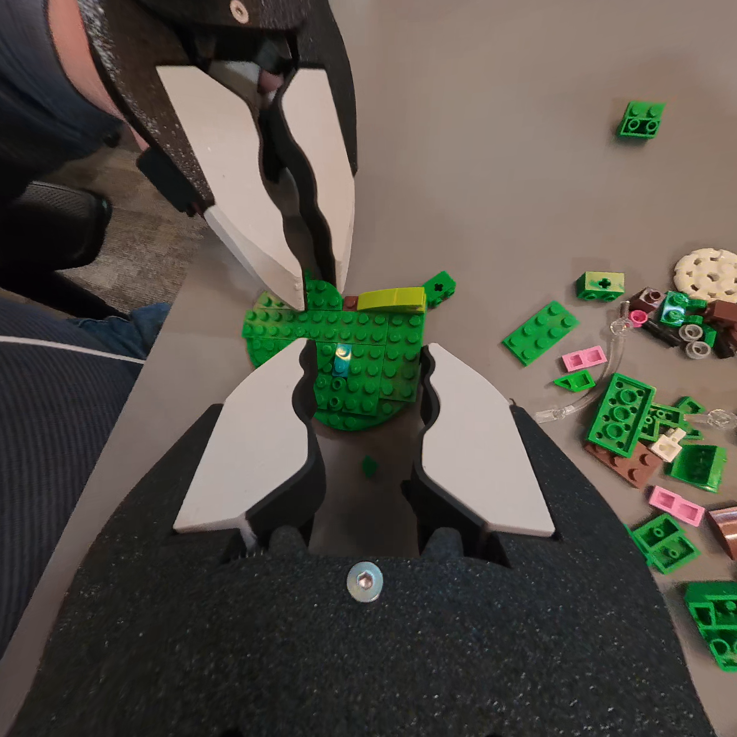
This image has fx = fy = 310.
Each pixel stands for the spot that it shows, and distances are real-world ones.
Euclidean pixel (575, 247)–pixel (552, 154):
5.8 cm
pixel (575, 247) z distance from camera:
15.6 cm
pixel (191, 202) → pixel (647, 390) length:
20.2 cm
